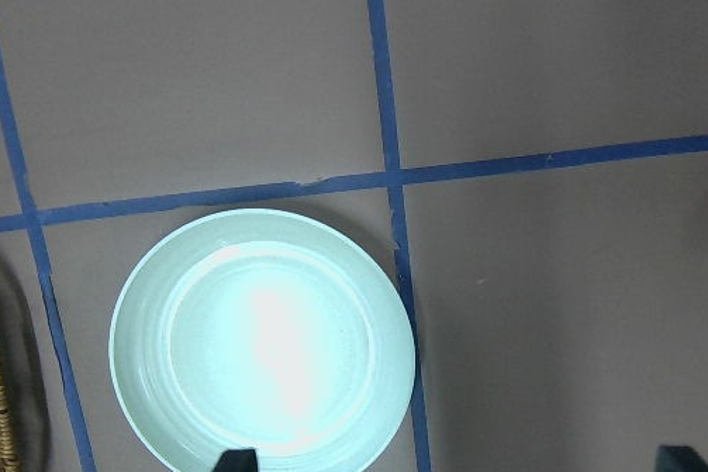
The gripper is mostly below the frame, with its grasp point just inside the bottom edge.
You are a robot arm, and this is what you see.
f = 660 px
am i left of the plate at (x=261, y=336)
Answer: nope
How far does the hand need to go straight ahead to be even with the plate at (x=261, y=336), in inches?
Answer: 10.9 inches
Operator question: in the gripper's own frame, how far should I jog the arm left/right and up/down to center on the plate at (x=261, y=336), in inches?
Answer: left by 4.6 inches and down by 1.6 inches
